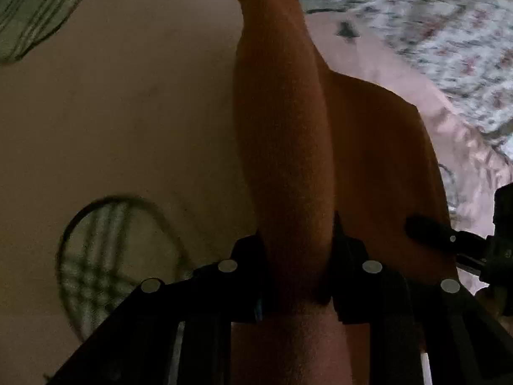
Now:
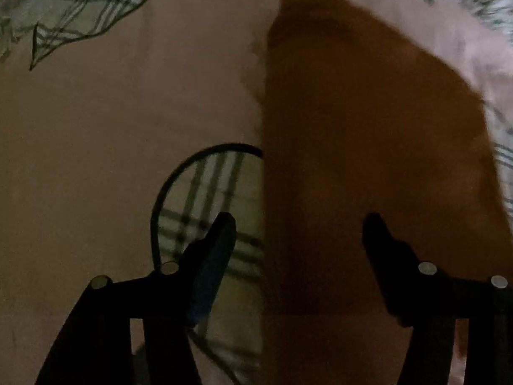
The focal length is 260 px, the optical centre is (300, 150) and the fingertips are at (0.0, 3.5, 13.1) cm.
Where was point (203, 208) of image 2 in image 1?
[99, 257]
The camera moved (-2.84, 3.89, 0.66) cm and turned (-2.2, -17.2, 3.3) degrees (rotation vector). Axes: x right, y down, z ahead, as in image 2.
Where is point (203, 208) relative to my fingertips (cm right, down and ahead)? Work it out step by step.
Same point in image 1: (99, 257)
Lens distortion: too large to triangulate
Estimated depth ~ 16.7 cm
Right of the camera ~ -6.6 cm
Down from the camera ~ 3.9 cm
Offset = (right, down, depth) - fingertips = (-6.6, 3.9, 16.7) - (0.0, 3.5, 13.1) = (-6.6, 0.4, 3.6) cm
Would the fingertips close on that exact spot? no
